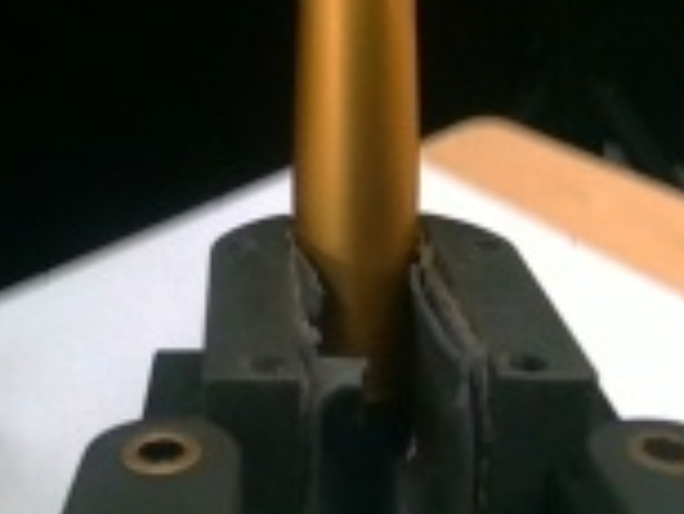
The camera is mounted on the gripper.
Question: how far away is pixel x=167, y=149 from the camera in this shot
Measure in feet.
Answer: The estimated depth of pixel x=167, y=149 from the camera is 4 feet.

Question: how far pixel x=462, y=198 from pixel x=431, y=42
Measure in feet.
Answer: The distance from pixel x=462, y=198 to pixel x=431, y=42 is 3 feet.

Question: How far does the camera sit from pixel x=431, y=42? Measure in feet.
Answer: The image puts pixel x=431, y=42 at a depth of 5 feet.

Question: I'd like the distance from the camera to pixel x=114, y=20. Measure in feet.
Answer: The estimated depth of pixel x=114, y=20 from the camera is 4 feet.

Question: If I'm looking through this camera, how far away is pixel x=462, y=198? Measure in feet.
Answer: Measured from the camera, pixel x=462, y=198 is 2 feet away.

